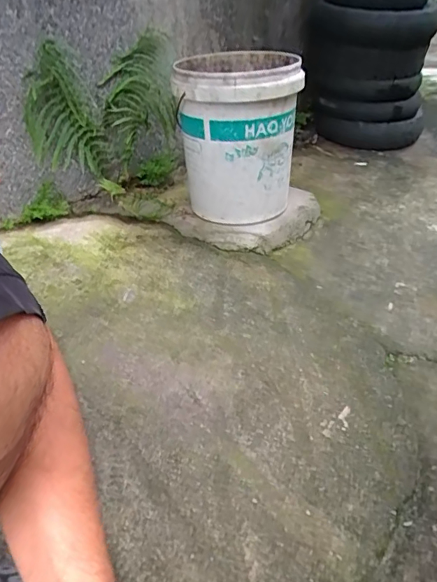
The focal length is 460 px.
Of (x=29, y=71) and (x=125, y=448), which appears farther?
(x=29, y=71)

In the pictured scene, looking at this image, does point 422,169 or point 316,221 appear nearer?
point 316,221

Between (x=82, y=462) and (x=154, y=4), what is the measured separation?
3.975ft

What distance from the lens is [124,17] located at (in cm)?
111.6

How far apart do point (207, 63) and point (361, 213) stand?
0.58 metres

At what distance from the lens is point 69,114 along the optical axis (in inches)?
42.69

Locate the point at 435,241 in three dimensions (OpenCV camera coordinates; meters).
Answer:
(0.556, -0.127, 1.195)

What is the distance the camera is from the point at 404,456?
0.68 m

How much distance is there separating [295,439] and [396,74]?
1.48m

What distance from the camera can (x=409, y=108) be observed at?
1715mm

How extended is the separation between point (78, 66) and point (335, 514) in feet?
3.43

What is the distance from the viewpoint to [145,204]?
126.2cm

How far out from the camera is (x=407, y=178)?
4.868 feet

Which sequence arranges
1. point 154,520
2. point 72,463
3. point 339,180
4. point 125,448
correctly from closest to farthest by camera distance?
point 72,463
point 154,520
point 125,448
point 339,180

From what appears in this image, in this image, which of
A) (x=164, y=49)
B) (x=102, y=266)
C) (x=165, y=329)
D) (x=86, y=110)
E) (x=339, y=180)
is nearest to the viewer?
(x=165, y=329)

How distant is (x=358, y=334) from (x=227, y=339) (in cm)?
26.4

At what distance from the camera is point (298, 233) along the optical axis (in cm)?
121.6

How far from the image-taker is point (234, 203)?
1158mm

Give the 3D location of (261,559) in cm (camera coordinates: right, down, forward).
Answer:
(5.0, 30.7, 53.7)

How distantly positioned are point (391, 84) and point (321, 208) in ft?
1.99

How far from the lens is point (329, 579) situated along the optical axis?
53.1 centimetres

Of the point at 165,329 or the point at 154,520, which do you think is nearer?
the point at 154,520

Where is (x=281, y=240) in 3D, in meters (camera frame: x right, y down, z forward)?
(0.160, -0.129, 1.183)
